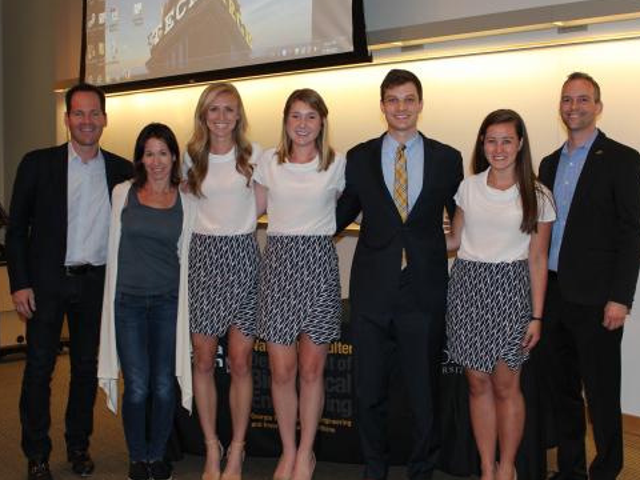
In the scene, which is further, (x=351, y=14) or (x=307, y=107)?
(x=351, y=14)

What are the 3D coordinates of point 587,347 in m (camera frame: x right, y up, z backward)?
(1.03, -0.41, -3.02)

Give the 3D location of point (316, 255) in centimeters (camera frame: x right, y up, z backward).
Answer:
(-1, -6, -317)

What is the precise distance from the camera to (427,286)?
10.1ft

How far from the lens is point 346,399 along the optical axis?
3.61 metres

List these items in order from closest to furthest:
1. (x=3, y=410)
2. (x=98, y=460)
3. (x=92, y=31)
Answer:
(x=98, y=460)
(x=3, y=410)
(x=92, y=31)

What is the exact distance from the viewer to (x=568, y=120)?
312 centimetres

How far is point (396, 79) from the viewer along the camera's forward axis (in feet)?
10.0

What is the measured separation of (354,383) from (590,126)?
1493mm

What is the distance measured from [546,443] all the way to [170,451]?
1.72 m

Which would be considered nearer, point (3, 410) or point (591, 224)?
point (591, 224)

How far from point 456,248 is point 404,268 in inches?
12.4

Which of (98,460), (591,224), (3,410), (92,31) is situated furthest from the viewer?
(92,31)

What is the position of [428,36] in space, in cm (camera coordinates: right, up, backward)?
(65, 121, -467)

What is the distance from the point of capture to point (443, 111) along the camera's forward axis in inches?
193

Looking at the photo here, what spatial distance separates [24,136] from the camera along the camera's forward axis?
8185 mm

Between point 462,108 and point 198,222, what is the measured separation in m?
2.15

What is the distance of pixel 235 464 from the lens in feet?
11.2

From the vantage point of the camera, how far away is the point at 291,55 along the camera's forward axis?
5277mm

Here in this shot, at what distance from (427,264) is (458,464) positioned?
3.28 ft

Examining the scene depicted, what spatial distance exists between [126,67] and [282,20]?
1.96 meters

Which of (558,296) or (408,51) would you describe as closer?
(558,296)

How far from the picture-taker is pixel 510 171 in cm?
301
